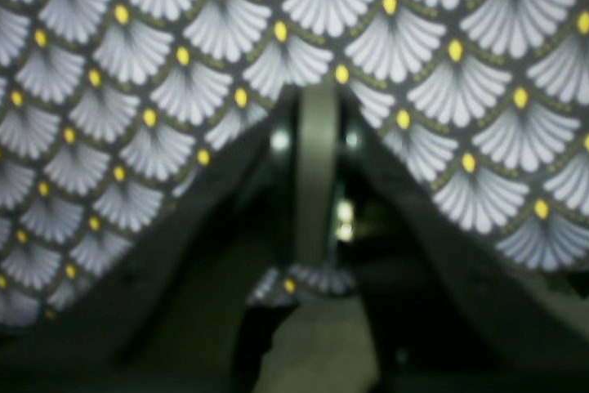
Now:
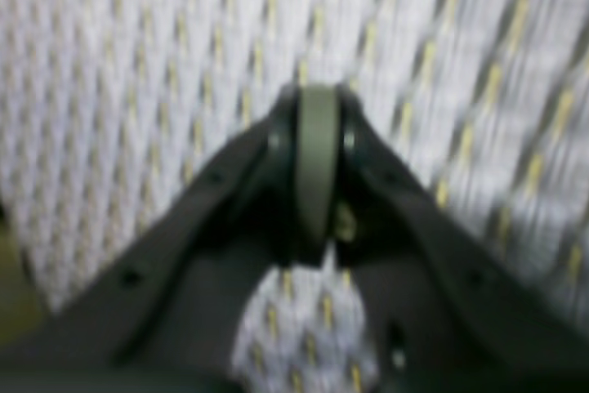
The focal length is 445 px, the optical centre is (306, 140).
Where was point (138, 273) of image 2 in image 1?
on the gripper
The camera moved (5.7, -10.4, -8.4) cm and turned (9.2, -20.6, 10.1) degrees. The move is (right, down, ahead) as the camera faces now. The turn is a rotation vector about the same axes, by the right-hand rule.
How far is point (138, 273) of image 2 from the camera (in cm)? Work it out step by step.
Match in image 1: it moves with the camera, so can't triangulate
Depth by eye ≈ 6.4 cm
